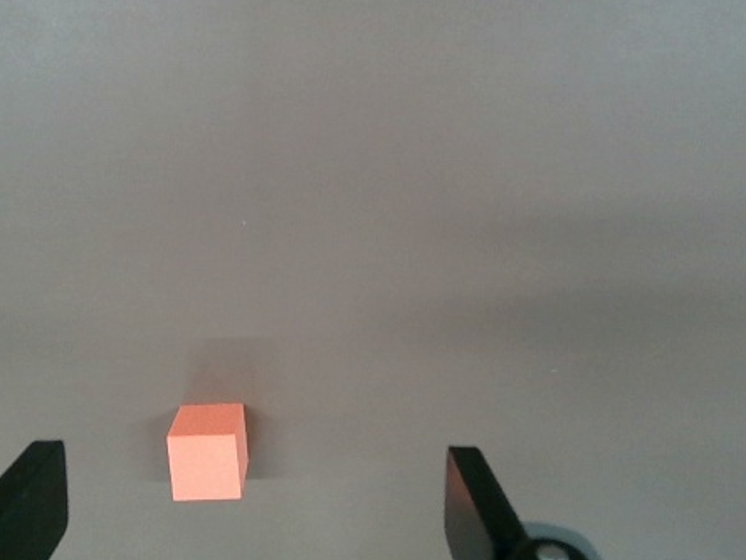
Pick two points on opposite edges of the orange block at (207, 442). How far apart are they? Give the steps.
True size ≈ 8.3 cm
Edge pixels: (206, 404), (209, 500)
Apparent size = √((209 - 206)² + (500 - 404)²) = 96 px
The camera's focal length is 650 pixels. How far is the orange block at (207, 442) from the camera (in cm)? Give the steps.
Depth = focal length · true size / apparent size = 650 · 8.3 / 96 = 56.2 cm
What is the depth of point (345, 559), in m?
0.652
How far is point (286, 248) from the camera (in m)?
0.583
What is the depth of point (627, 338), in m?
0.598
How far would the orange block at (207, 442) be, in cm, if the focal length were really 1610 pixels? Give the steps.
Depth = focal length · true size / apparent size = 1610 · 8.3 / 96 = 139.2 cm
